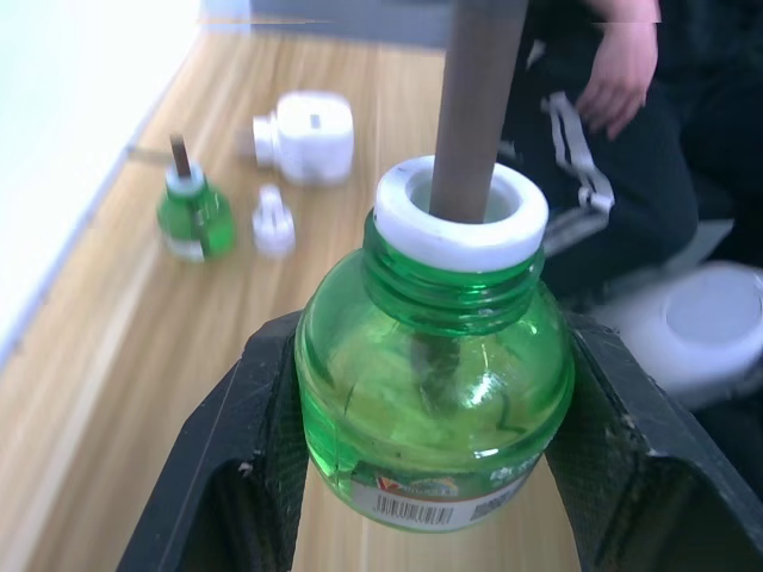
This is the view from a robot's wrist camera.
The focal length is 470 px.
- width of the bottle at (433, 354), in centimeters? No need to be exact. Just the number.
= 4
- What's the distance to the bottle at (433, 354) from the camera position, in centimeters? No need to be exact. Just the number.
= 6
